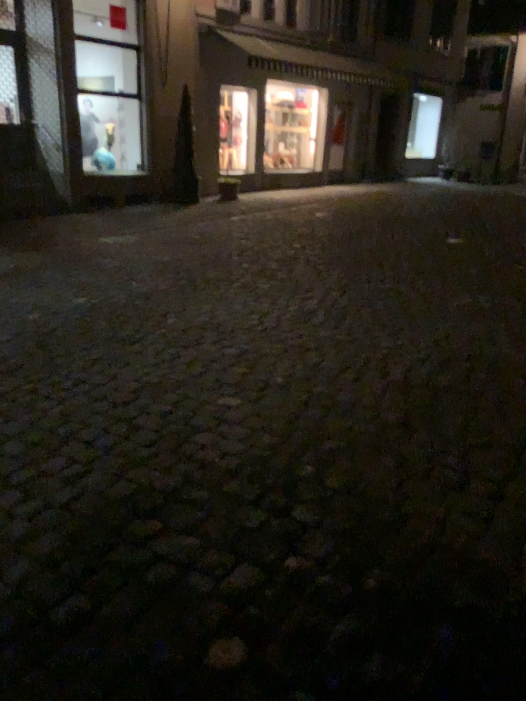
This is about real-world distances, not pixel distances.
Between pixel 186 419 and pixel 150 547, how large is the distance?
101 cm

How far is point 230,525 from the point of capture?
2119 millimetres

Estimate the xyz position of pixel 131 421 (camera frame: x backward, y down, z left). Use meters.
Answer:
(-2.96, 0.41, 0.67)

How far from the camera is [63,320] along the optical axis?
4652 millimetres

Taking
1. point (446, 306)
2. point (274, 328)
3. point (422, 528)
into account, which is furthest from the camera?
point (446, 306)

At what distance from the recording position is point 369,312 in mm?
4672

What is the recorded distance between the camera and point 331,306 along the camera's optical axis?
482 centimetres

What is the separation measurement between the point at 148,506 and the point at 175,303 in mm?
2910

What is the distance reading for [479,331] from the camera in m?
4.12

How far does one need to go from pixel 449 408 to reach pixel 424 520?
3.30 ft

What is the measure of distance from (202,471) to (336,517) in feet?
2.15

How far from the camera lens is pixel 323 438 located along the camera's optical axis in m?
2.75

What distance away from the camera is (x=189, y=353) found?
387 centimetres

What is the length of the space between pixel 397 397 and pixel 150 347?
5.77ft

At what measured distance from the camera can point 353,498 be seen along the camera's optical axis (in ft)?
7.40

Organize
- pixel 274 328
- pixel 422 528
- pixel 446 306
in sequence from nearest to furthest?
1. pixel 422 528
2. pixel 274 328
3. pixel 446 306

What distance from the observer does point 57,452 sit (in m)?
2.70

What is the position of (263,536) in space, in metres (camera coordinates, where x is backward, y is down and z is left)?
(-2.06, 0.70, 0.00)

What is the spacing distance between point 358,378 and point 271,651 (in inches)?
78.6

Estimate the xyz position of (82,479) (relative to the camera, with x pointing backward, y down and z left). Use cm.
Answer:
(-246, 59, 77)

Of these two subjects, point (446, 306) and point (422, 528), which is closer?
point (422, 528)

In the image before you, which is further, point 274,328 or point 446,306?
point 446,306
